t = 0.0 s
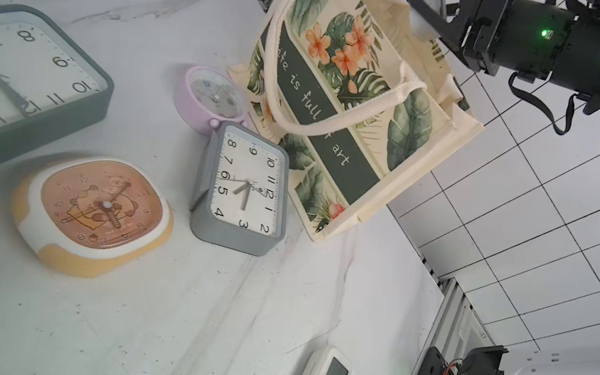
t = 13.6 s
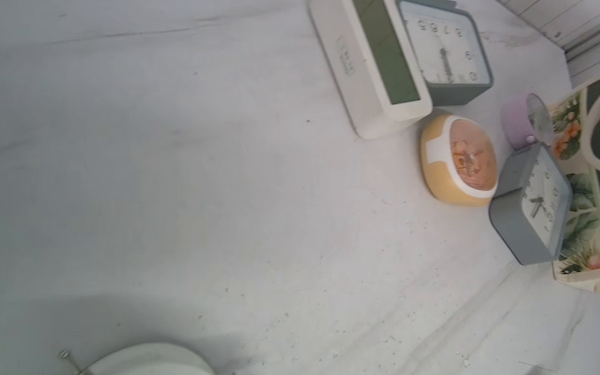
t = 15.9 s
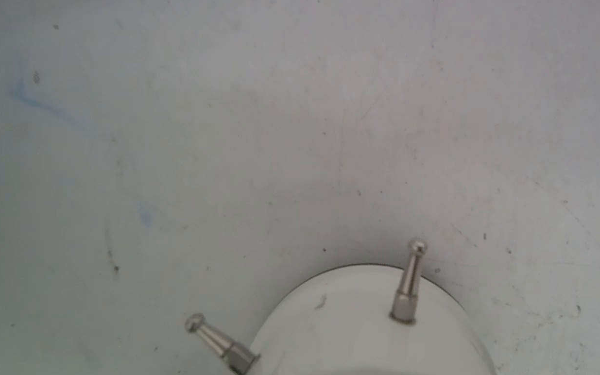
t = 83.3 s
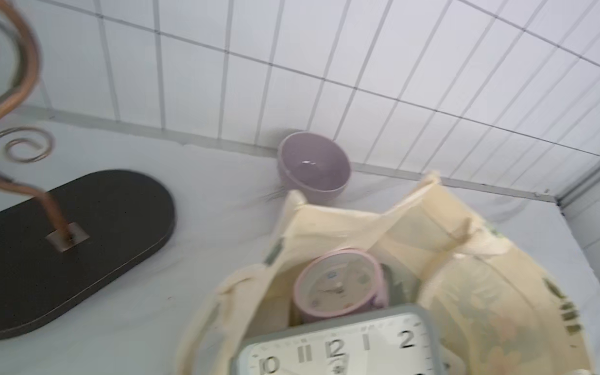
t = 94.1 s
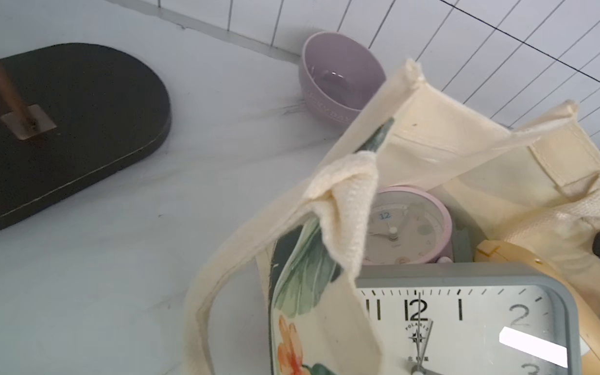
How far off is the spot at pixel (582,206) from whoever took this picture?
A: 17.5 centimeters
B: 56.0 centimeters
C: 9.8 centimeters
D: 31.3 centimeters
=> A
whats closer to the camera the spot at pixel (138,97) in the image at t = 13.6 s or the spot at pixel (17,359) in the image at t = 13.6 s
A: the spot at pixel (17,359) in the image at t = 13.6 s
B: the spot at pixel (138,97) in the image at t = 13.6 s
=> A
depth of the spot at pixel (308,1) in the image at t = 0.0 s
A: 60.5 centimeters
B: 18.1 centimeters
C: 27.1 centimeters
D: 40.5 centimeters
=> D
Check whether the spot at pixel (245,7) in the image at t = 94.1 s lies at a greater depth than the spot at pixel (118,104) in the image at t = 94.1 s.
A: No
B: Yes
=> B
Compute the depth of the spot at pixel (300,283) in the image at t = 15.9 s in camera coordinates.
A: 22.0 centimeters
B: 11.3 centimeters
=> B
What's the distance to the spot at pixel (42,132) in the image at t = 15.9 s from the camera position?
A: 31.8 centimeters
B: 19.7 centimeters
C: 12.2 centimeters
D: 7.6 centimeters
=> C
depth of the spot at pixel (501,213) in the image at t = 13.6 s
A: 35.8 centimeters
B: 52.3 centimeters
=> A
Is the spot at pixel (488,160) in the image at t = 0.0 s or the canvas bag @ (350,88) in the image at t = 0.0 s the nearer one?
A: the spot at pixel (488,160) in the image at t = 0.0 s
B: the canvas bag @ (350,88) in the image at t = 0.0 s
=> B
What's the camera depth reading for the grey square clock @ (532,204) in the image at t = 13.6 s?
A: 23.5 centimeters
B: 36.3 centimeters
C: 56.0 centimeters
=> B
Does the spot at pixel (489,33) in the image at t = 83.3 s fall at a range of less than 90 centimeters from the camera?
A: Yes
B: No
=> A
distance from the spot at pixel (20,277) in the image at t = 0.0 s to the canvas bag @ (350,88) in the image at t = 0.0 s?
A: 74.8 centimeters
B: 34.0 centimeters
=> B
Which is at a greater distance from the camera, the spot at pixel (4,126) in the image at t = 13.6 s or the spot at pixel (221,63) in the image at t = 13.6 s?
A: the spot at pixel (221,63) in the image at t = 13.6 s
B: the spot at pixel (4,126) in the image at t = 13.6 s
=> A
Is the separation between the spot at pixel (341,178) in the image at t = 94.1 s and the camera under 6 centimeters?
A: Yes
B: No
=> B
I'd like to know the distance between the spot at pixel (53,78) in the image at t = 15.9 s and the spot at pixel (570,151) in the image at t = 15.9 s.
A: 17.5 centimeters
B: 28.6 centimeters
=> A
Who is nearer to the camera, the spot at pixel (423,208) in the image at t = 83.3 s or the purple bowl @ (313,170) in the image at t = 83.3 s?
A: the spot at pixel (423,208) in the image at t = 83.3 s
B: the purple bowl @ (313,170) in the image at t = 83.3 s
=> A
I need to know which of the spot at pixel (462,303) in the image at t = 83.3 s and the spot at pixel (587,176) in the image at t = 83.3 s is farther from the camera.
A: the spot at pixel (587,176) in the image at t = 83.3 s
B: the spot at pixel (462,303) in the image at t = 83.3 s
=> A
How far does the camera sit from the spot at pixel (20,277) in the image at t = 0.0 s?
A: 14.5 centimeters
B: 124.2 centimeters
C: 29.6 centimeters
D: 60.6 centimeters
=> C
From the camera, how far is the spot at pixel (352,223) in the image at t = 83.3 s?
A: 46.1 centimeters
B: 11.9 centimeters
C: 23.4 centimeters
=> C
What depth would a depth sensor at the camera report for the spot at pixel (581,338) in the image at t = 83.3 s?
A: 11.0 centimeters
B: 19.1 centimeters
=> B
